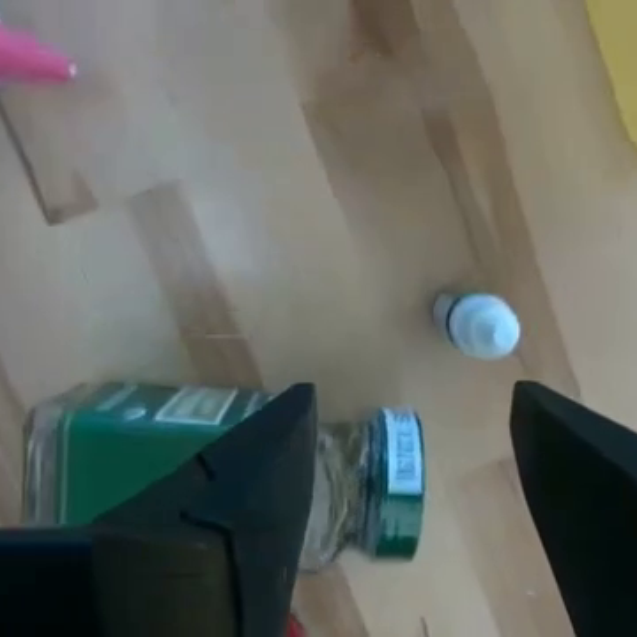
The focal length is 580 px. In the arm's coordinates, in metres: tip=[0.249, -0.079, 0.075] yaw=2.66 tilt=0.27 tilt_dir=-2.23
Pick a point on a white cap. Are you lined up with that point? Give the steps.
White cap: at (483, 324)
Spot straight below the gripper: (389, 349)
Error right in the picture ≈ 0.022 m
Error up in the picture ≈ 0.012 m
Picture right, in the arm's axes = (cos(yaw), sin(yaw)) = (cos(2.66), sin(2.66)) = (-0.886, 0.463)
Picture up, in the arm's axes = (-sin(yaw), cos(yaw)) = (-0.463, -0.886)
Move = error right × picture right + error up × picture up = 0.022 × (-0.886, 0.463) + 0.012 × (-0.463, -0.886) = (-0.025, 0.000) m
Goal = tip + move = (0.249, -0.079) + (-0.025, 0.000) = (0.224, -0.079) m
Distance to move = √((-0.025)² + 0.000²) = 0.025 m
Lined up (within 0.02 m)? 0.025 ≥ 0.02, so no
